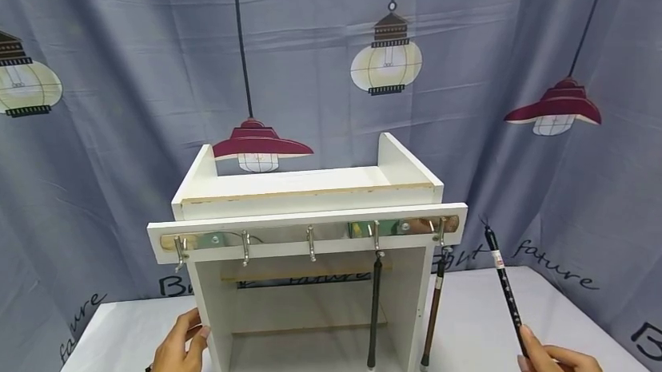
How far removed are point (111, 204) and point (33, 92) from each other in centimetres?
24.4

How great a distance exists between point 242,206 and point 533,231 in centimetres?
73.9

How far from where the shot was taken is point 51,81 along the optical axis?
0.553m

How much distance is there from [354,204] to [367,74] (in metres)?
0.305

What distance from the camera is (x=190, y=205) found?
1.423 ft

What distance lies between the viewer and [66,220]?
659 millimetres

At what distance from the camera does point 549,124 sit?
0.783 meters

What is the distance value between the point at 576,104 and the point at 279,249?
25.64 inches

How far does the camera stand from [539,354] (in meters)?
0.382

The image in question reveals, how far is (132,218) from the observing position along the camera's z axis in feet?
2.331

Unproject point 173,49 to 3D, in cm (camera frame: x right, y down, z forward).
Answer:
(-25.0, -24.1, 58.8)

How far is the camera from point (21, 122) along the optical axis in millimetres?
561

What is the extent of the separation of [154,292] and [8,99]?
0.519m

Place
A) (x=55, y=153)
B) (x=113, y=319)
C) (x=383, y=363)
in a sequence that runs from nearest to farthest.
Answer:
(x=55, y=153), (x=383, y=363), (x=113, y=319)

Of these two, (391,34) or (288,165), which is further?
(288,165)

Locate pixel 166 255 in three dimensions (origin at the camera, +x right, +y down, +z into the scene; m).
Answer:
(-0.201, 0.095, 0.442)

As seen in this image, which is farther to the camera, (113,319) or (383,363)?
(113,319)

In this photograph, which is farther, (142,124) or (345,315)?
(345,315)

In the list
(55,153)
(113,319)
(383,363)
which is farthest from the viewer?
(113,319)

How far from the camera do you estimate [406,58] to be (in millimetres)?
660

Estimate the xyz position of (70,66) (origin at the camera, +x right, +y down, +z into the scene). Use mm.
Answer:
(-403, -207, 558)

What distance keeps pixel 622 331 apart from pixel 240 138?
0.783 meters

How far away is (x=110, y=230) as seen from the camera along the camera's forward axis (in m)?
0.706
